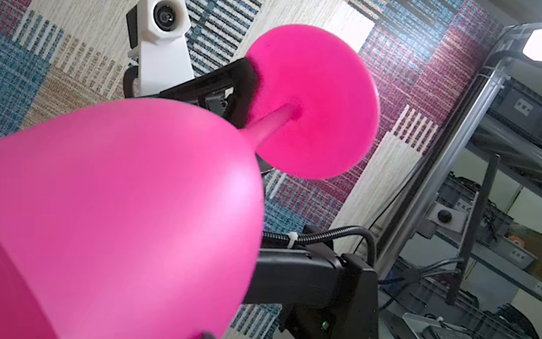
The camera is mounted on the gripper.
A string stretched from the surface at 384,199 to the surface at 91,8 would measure 26 inches.
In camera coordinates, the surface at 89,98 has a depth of 27 inches.
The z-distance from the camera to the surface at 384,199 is 36 inches.
